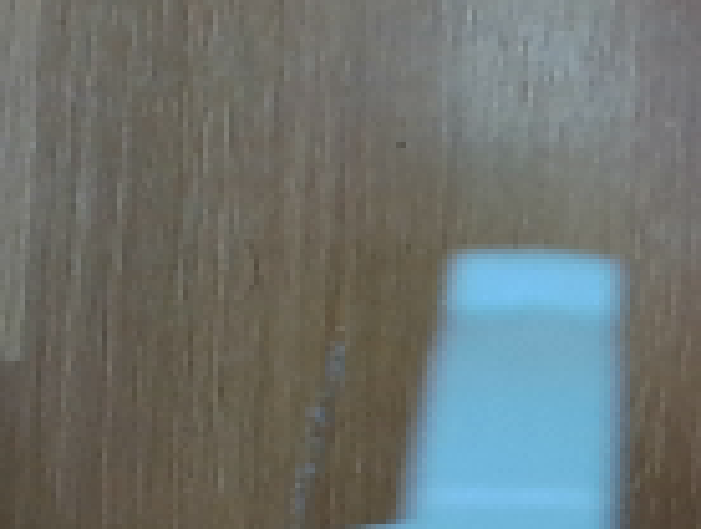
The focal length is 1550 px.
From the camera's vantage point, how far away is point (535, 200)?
0.21 meters

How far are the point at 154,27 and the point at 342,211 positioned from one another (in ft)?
0.12

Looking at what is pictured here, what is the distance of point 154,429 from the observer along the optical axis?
0.21 m

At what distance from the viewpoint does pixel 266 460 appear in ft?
0.70

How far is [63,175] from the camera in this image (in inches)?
8.34

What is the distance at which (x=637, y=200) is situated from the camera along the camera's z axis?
0.697 ft

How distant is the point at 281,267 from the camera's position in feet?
0.70

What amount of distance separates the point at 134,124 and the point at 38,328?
0.099 feet

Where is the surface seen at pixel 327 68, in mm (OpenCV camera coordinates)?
(-3, -27, 212)

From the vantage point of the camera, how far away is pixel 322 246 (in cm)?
21.2

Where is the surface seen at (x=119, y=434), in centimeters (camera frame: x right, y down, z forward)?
(-3.1, 2.3, 21.3)

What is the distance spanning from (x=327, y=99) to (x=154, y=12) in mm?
26

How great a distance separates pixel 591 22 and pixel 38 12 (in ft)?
0.25

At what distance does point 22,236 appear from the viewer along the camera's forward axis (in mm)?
212

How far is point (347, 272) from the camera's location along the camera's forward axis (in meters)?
0.21

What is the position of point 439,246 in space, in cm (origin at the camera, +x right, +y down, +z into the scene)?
(1.2, -0.2, 21.2)

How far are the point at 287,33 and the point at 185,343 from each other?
4.4 centimetres
